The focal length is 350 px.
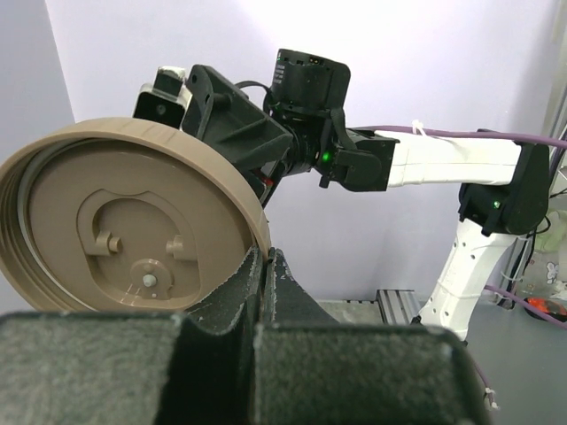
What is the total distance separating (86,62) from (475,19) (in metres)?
0.77

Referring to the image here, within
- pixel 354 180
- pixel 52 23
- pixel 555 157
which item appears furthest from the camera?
pixel 52 23

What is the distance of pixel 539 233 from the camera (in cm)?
79.4

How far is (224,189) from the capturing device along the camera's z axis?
11.7cm

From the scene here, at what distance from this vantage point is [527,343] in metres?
0.72

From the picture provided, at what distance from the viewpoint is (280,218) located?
829 millimetres

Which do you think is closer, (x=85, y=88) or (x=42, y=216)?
(x=42, y=216)

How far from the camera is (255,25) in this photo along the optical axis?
661 mm

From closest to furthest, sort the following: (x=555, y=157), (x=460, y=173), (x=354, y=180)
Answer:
(x=354, y=180) < (x=460, y=173) < (x=555, y=157)

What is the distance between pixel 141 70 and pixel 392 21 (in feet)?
1.66

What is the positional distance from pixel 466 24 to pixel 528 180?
1.250 ft

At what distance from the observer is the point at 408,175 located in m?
0.39

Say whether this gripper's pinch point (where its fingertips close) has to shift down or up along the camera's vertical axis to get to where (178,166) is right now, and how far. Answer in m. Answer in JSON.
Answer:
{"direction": "up", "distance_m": 0.034}

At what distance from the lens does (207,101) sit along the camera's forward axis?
0.24m

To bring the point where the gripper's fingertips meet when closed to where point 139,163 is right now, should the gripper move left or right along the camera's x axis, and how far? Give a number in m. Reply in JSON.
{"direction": "left", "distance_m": 0.044}

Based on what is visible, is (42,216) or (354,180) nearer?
(42,216)

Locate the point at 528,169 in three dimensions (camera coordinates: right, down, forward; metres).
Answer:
(0.299, -0.055, 0.416)

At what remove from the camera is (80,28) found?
2.242ft

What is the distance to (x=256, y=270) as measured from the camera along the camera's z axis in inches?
4.47

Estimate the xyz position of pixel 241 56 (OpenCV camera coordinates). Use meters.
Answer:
(-0.081, -0.315, 0.686)

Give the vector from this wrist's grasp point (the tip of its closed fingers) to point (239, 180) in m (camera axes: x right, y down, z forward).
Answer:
(-0.010, -0.031, -0.020)

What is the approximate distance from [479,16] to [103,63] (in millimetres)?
740

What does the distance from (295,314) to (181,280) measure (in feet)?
0.27

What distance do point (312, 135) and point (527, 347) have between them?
699 mm

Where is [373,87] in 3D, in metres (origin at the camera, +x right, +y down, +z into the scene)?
(0.183, -0.257, 0.696)

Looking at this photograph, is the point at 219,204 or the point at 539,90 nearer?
the point at 219,204

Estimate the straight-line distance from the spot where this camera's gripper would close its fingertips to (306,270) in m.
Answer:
0.76
